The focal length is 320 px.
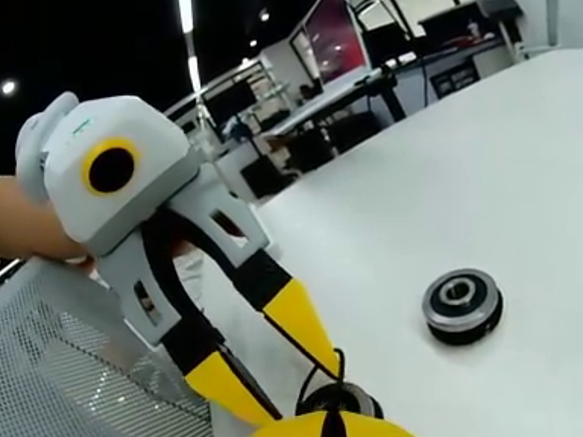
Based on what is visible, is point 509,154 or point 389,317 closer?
point 389,317

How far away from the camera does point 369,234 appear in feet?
0.934

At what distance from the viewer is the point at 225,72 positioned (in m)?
4.965

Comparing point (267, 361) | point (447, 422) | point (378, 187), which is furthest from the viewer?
point (378, 187)

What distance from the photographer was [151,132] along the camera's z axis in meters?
0.134

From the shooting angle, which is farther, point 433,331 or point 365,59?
point 365,59

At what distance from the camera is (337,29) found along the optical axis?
646mm

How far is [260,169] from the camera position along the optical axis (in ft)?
12.098

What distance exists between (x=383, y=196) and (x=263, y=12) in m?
4.604

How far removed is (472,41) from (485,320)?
252.6 centimetres

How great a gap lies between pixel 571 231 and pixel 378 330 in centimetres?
14.5

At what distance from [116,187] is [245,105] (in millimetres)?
3479

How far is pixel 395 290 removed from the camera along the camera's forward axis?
7.97 inches

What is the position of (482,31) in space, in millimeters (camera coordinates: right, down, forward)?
(1445, -1577, 1937)

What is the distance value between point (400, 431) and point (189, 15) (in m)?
3.804

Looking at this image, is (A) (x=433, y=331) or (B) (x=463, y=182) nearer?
(A) (x=433, y=331)

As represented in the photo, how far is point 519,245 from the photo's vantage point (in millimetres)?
169

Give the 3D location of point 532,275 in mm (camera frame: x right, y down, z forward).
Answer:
(136, 30, 144)

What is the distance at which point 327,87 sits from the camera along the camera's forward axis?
86.8 cm

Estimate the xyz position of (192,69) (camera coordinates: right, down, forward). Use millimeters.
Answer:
(-1530, -2248, 4306)

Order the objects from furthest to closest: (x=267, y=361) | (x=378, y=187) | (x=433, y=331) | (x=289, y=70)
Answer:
(x=289, y=70), (x=378, y=187), (x=267, y=361), (x=433, y=331)

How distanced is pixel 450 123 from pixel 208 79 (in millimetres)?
5203

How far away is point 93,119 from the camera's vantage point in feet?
0.394
